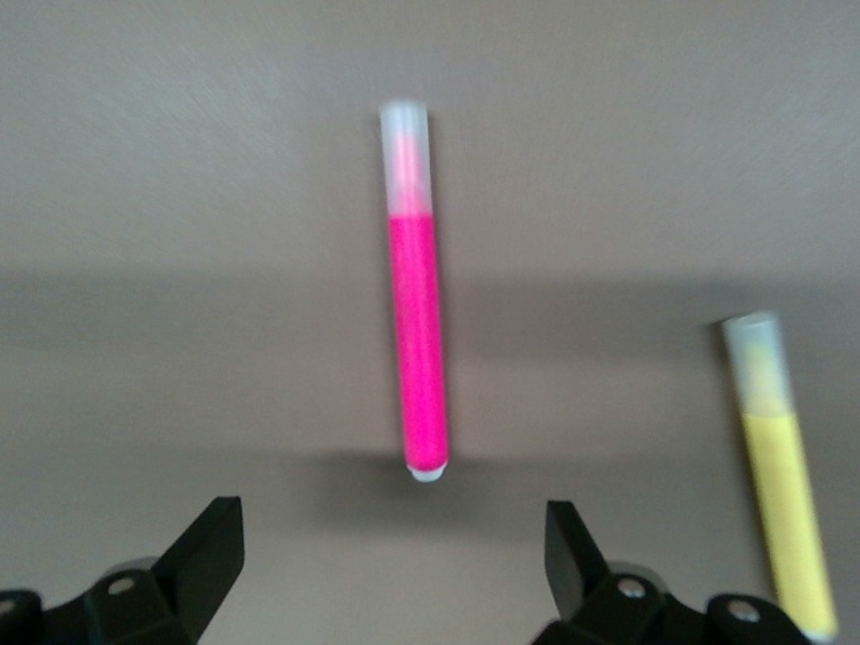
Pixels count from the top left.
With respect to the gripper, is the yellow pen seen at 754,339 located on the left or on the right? right
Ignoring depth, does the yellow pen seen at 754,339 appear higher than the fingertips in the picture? yes
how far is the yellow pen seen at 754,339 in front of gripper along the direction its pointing 2.0 centimeters
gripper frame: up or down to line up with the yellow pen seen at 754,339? up
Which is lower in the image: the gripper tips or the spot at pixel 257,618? the spot at pixel 257,618
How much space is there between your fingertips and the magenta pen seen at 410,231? 9.1 centimeters
